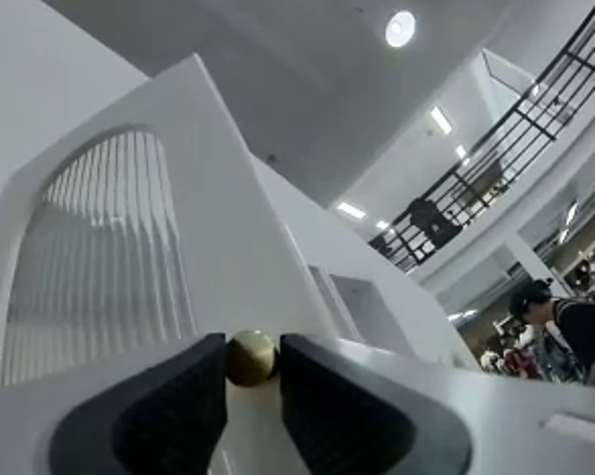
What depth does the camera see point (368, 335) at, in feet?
3.2

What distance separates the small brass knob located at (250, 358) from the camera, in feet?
0.4

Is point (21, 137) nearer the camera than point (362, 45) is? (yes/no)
yes

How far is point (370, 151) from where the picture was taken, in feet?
19.8

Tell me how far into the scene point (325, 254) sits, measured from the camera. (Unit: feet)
5.4

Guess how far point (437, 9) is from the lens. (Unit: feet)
13.4

